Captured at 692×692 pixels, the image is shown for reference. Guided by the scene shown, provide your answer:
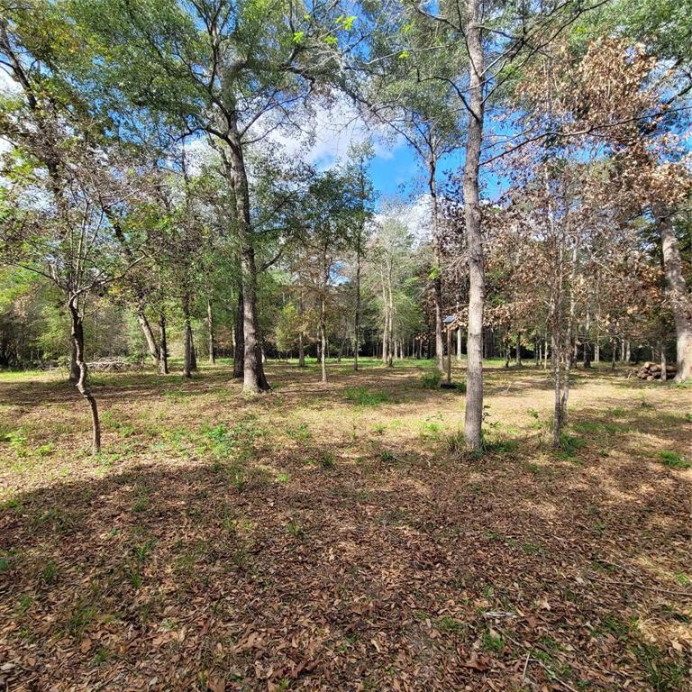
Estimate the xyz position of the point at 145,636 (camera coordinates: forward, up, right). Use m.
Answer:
(2.32, -2.19, -1.51)

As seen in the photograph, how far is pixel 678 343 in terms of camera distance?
14.9 meters

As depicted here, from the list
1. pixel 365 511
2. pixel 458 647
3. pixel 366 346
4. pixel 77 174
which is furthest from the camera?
pixel 366 346

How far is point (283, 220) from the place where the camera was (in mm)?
11695

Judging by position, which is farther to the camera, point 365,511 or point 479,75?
point 479,75

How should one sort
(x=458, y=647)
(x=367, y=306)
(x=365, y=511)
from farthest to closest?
(x=367, y=306), (x=365, y=511), (x=458, y=647)

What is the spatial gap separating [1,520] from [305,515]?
354 centimetres

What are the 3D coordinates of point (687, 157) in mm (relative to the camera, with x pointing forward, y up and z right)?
(4824, 2953, 5350)

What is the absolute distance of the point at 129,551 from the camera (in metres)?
3.20

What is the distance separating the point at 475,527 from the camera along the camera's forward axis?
3756 mm

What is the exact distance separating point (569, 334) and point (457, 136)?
9.19 meters

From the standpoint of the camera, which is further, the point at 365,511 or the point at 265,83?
the point at 265,83

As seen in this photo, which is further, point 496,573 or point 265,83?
point 265,83

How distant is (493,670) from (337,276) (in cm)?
2032

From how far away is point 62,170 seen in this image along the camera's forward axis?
16.3 ft

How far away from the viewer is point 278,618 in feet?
8.25

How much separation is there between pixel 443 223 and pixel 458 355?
21483 mm

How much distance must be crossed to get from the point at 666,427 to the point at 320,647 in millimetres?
9603

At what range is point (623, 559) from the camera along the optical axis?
10.5 feet

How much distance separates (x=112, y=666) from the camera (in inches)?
82.9

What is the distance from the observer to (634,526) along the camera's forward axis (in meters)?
3.77

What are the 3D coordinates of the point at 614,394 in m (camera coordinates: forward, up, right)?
(12.69, -1.98, 11.03)

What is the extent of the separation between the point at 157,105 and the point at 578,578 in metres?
12.7
